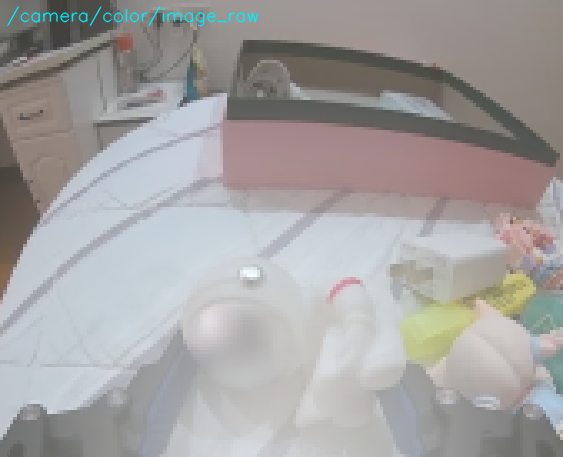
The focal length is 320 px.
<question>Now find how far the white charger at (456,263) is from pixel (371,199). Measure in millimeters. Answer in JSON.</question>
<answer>{"answer_mm": 87}</answer>
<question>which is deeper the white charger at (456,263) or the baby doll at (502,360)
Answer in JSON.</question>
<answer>{"answer": "white charger"}</answer>
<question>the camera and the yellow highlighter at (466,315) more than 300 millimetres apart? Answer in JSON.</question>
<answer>{"answer": false}</answer>
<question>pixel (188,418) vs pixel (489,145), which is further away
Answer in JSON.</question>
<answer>{"answer": "pixel (489,145)"}</answer>
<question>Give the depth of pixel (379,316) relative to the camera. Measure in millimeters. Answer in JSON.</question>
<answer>{"answer_mm": 87}</answer>
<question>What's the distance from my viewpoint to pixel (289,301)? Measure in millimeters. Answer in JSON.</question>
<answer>{"answer_mm": 92}</answer>
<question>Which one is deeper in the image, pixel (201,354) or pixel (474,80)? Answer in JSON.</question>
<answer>{"answer": "pixel (474,80)"}</answer>
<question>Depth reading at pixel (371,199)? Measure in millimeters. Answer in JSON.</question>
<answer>{"answer_mm": 196}</answer>
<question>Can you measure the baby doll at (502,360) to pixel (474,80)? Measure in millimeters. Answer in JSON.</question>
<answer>{"answer_mm": 1672}</answer>
